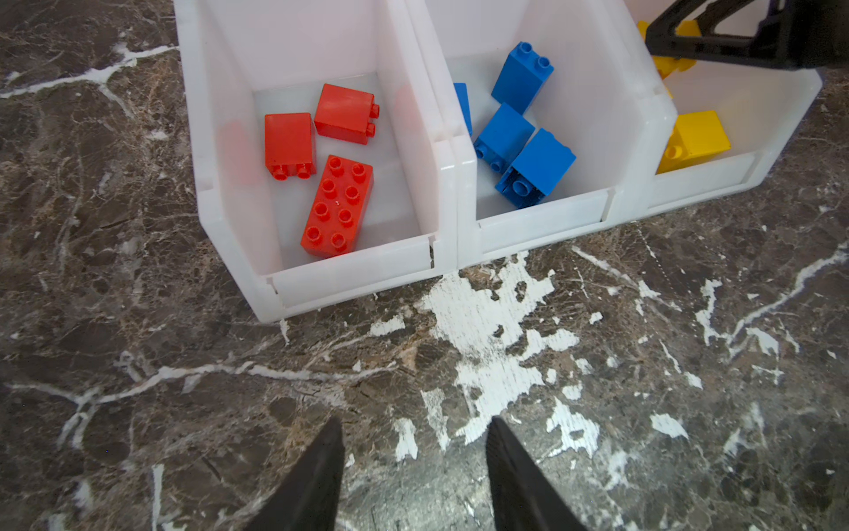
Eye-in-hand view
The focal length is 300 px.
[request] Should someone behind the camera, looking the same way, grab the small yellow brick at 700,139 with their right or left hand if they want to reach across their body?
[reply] left
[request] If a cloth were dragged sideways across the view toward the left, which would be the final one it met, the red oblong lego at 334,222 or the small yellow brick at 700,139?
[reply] the red oblong lego
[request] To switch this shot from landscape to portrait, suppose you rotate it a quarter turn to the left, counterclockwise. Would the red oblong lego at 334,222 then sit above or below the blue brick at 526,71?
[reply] below
